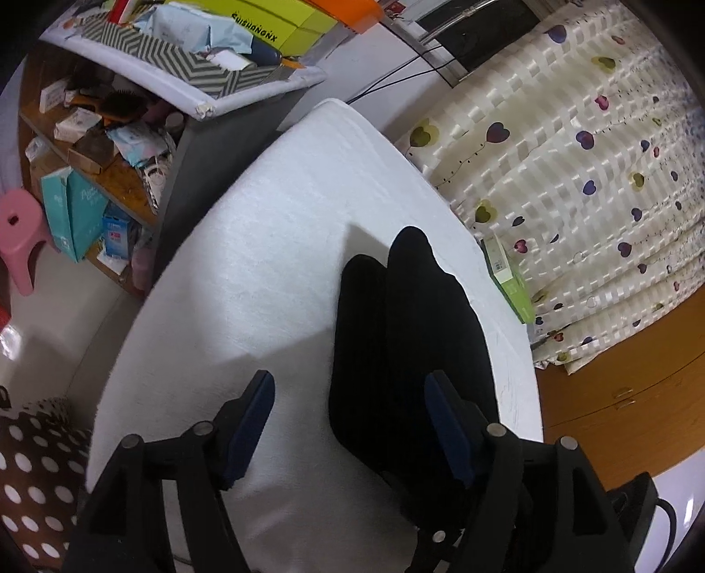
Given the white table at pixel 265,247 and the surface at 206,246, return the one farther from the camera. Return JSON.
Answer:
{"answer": "white table at pixel 265,247"}
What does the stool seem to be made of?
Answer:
The stool seems to be made of plastic.
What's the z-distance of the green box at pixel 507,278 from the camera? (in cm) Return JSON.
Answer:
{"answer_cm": 53.8}
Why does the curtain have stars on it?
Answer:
The curtain has hearts on it, not stars.
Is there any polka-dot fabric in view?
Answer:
Yes, at the lower left.
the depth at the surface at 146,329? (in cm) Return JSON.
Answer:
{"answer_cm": 10.0}
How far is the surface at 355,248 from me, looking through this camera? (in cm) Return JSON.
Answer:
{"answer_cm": 22.5}
